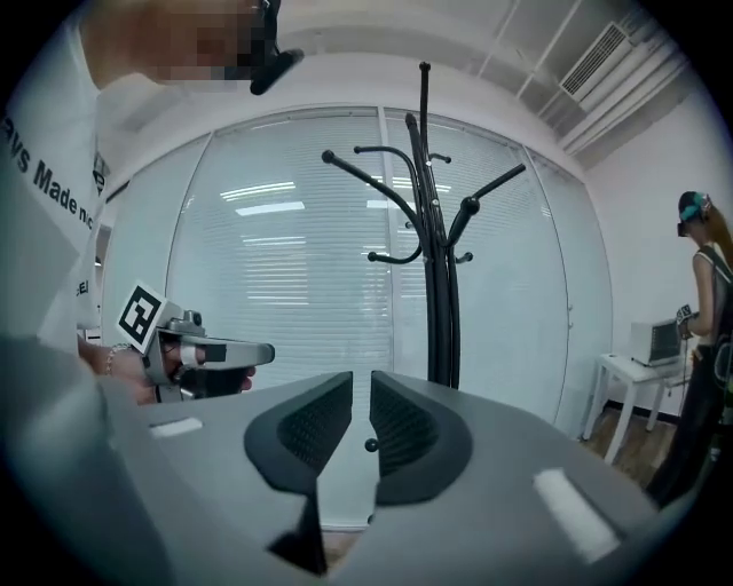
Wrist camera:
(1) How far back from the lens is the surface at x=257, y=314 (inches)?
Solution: ~23.9 in
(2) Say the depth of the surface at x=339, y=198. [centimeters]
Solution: ~69.1 cm
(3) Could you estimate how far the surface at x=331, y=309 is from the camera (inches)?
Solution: ~24.7 in
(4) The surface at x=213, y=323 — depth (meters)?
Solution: ~0.590 m
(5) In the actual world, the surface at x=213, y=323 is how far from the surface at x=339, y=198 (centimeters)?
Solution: ~76.4 cm
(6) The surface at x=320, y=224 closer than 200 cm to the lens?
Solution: yes
